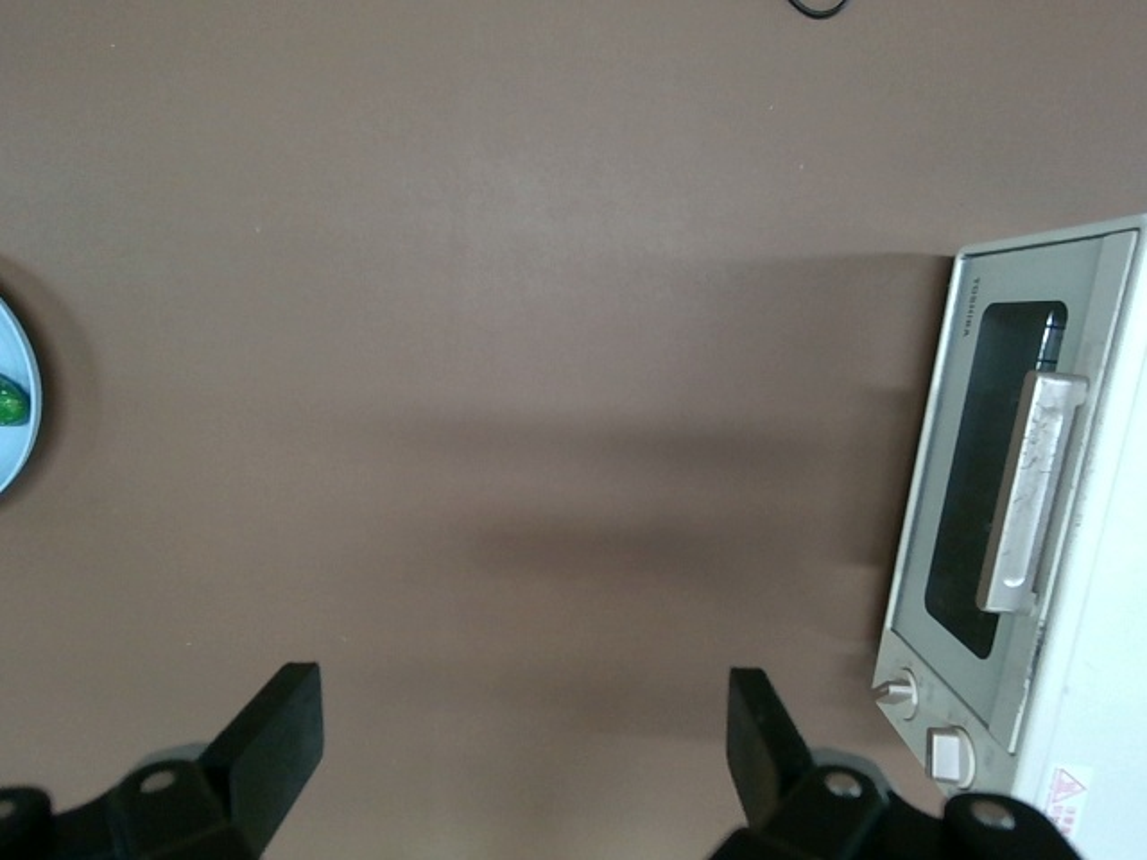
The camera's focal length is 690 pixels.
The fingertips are forty-one centimetres off the table.
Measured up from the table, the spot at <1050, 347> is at fifteen centimetres.
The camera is fifty-five centimetres above the table.
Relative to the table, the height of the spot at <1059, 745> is twenty-one centimetres.
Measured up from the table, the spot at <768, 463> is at zero centimetres.
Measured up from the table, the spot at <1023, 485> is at nineteen centimetres.
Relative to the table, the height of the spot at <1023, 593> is nineteen centimetres.
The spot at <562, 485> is zero centimetres above the table.
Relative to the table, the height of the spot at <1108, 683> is twenty-one centimetres.
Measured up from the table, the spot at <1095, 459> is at twenty-one centimetres.
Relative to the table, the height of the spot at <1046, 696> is twenty centimetres.
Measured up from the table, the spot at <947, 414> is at five centimetres.
